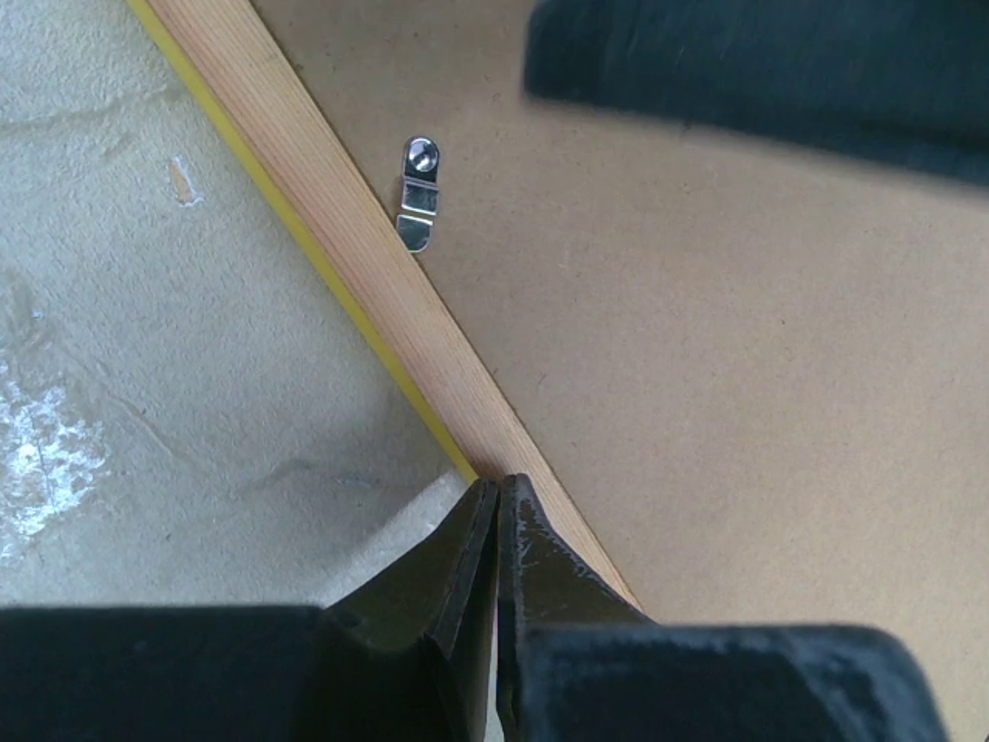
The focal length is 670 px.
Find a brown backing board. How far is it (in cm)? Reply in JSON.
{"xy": [819, 351], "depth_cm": 20.6}
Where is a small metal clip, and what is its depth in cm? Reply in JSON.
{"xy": [419, 192], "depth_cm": 14.2}
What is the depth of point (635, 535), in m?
0.184
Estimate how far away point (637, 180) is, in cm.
16.7
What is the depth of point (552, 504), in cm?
16.2
